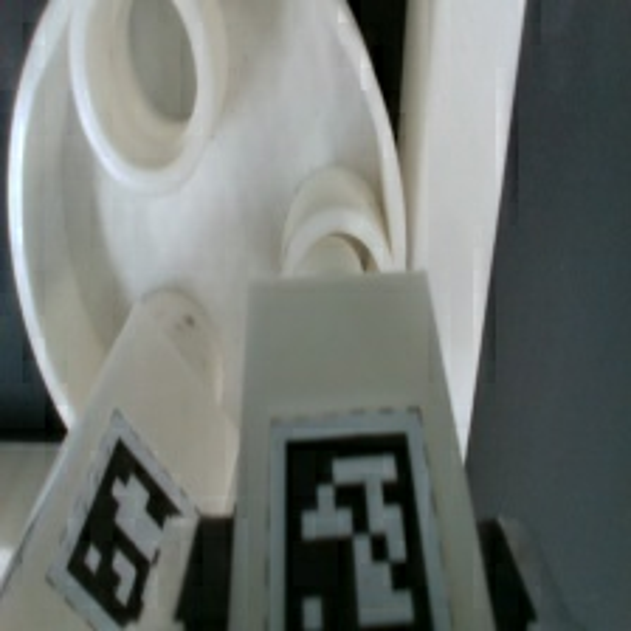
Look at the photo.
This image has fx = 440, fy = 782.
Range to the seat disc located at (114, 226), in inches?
5.2 in

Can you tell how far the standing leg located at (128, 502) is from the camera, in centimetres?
9.9 cm

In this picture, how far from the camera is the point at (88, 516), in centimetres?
9.3 cm

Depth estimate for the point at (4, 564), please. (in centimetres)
13.7 cm

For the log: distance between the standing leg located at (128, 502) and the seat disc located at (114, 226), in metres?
0.053 m

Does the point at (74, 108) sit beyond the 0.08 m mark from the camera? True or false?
True

